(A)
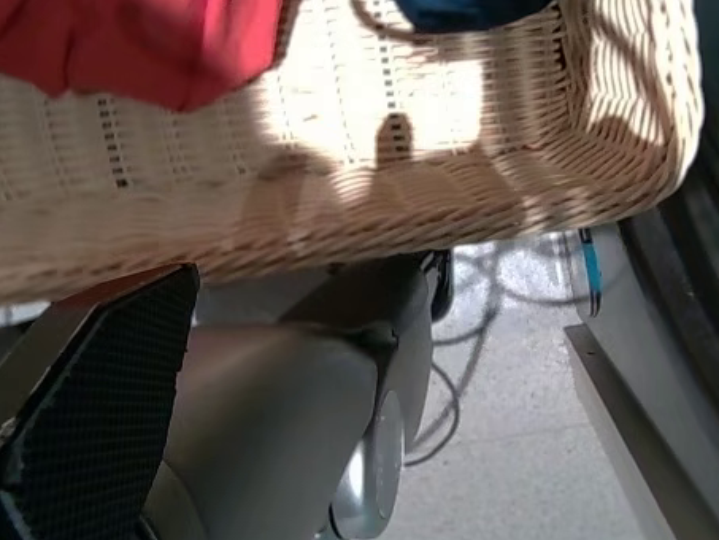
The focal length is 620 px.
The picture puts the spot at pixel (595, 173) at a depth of 24 cm.
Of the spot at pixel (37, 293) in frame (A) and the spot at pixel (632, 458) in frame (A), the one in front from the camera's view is the spot at pixel (37, 293) in frame (A).
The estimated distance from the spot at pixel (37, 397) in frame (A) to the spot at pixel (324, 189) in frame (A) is 22 cm.
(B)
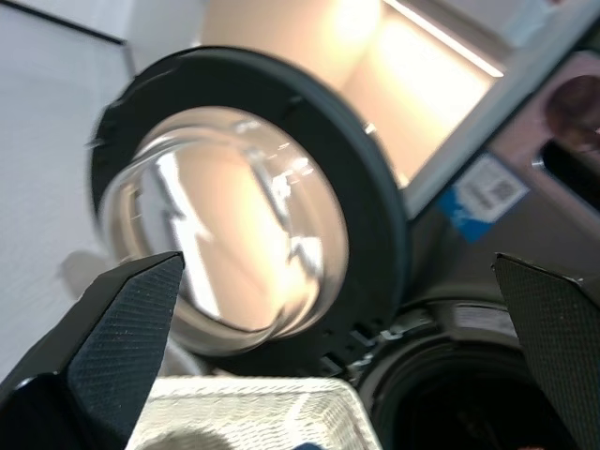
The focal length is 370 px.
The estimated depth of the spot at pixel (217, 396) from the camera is 37 cm.
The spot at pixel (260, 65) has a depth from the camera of 35 cm.
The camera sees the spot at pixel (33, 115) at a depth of 98 cm.
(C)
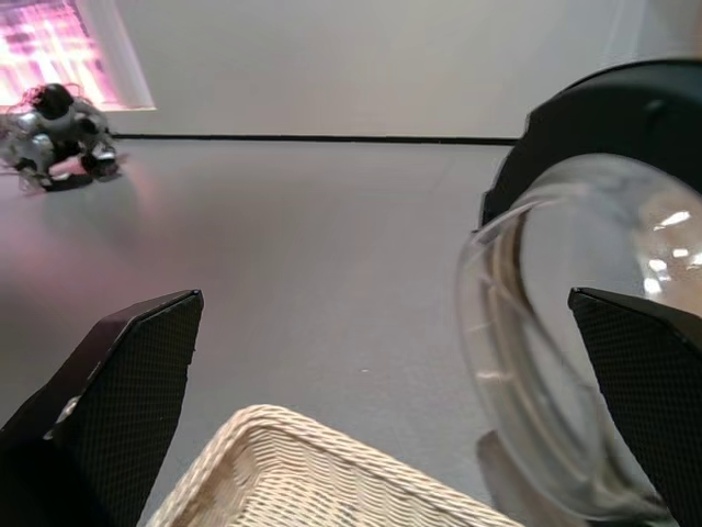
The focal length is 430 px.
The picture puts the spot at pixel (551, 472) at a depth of 31 cm.
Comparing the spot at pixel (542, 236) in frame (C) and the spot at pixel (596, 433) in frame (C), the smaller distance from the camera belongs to the spot at pixel (596, 433) in frame (C).
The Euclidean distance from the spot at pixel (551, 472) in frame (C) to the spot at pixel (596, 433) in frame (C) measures 5 cm.
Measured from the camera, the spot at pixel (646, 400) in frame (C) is 8 cm away.
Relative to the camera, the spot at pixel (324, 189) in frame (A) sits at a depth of 28 cm.
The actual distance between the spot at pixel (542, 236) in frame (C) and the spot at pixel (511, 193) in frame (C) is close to 7 cm.
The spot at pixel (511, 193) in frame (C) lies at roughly 41 cm from the camera.
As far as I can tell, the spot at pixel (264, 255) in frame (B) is 39 cm from the camera.
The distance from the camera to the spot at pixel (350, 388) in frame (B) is 49 cm.
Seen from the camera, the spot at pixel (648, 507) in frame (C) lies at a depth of 25 cm.
